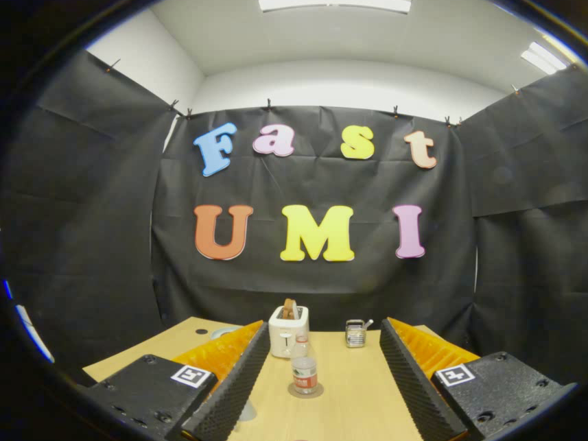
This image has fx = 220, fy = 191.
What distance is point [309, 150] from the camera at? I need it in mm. 1216mm
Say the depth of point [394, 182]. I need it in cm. 111.7cm
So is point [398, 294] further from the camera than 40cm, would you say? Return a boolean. True
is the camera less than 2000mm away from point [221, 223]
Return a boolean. True
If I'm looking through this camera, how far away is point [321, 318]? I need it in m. 0.980m
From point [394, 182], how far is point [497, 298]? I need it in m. 0.941m
